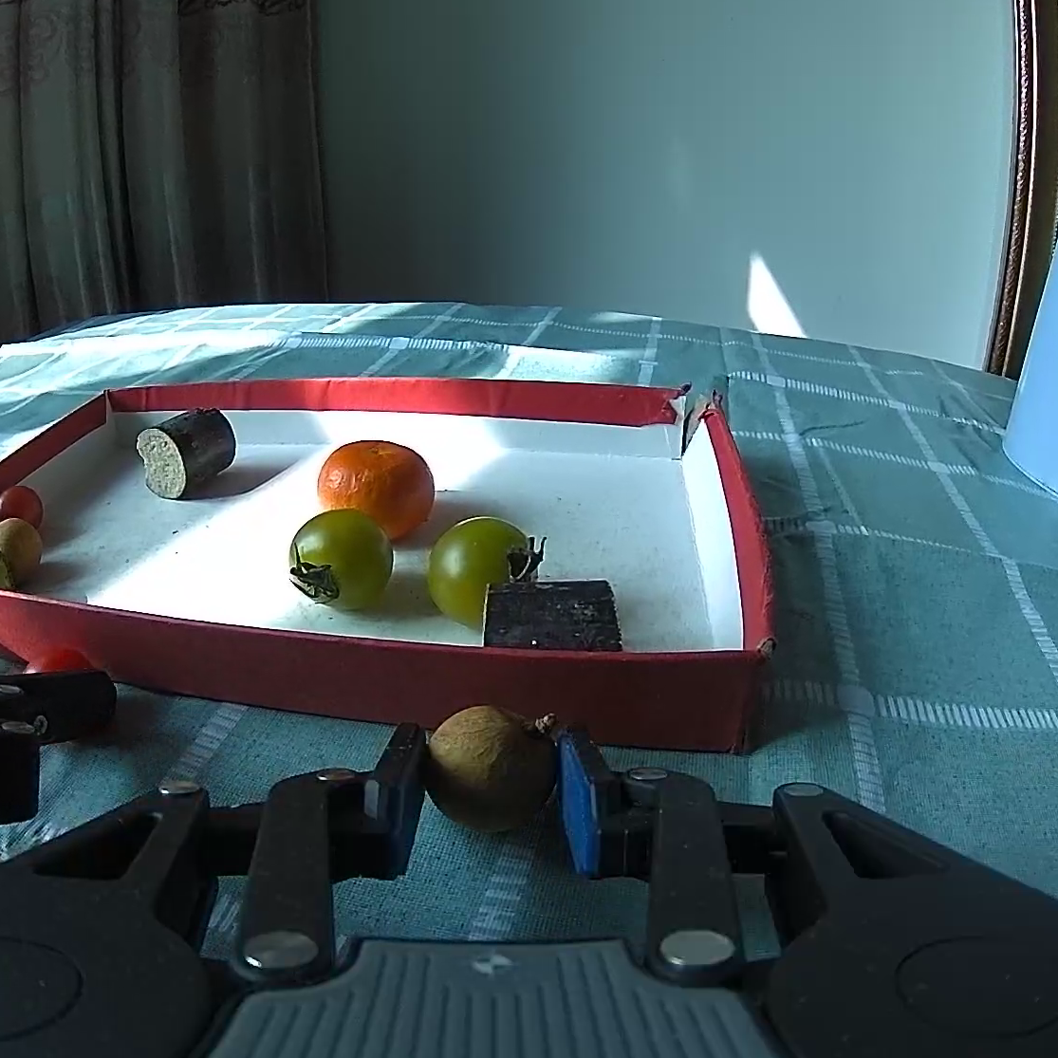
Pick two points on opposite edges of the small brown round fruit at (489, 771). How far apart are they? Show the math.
Real span ~ 2.4 cm
Edges: (470, 828), (509, 712)
Apparent span = sqrt((509 - 470)**2 + (828 - 712)**2) = 122 px
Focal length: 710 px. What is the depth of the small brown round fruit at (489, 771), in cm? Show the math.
Distance = focal length * real span / apparent span = 710 * 2.4 / 122 = 14.0 cm
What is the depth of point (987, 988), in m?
0.043
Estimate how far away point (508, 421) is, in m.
0.329
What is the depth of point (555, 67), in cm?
93.2
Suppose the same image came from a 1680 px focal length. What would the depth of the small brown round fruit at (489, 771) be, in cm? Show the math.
Distance = focal length * real span / apparent span = 1680 * 2.4 / 122 = 33.0 cm
